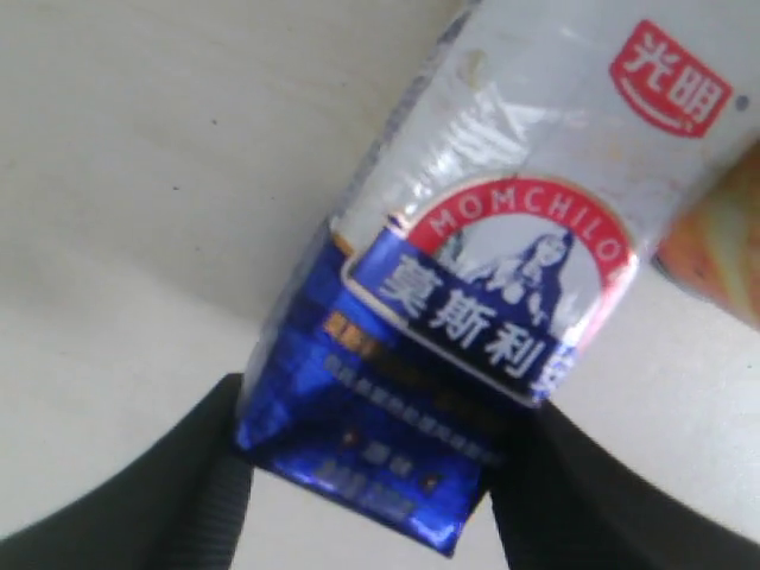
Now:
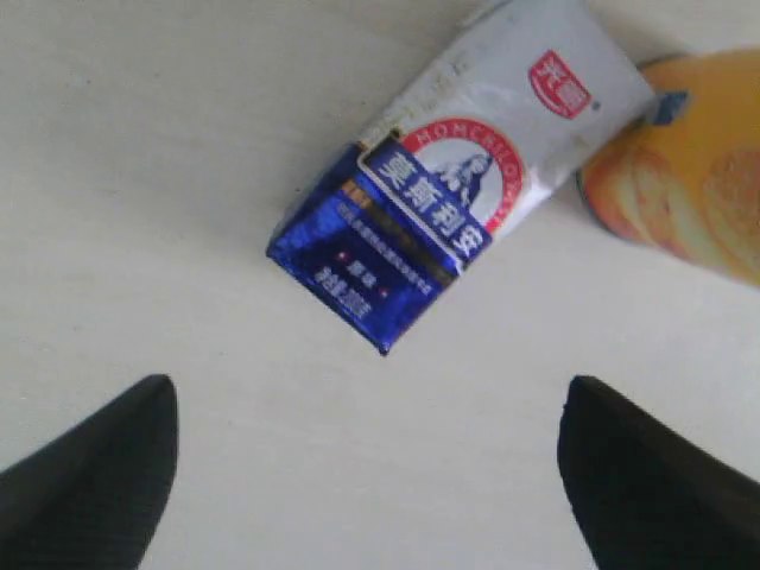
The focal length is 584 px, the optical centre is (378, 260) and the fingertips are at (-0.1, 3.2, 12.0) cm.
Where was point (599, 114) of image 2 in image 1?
[747, 116]
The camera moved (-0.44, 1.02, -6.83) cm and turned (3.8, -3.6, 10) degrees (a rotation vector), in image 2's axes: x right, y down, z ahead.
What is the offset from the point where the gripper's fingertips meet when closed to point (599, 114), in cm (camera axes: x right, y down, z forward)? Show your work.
In image 1: (747, 116)
Lens distortion: small
Corrected for the turn = (747, 116) rotated by (-3.8, 3.6, -10) degrees = (764, 85)
Disparity in x = 764 - 599 = 165 px
Pixels from centre = 764 - 378 = 386 px
Depth = (focal length * move right - pixels from centre * move ahead) / disparity = (584 * (-0.44) - 386 * (-6.83)) / 165 = (-256.96 - (-2636.38)) / 165 = 2379.42 / 165 = 14.4 cm
Right of the camera = (x - centre x) * depth / focal length = (599 - 378) * 14.4 / 584 = 5.4 cm
Down from the camera = (y - centre y) * depth / focal length = (114 - 260) * 14.4 / 584 = -3.6 cm
From the fingertips = (right, down, depth) - fingertips = (5.4, -3.6, 14.4) - (-0.1, 3.2, 12.0) = (5.5, -6.8, 2.4) cm
Would the fingertips close on that exact spot? no
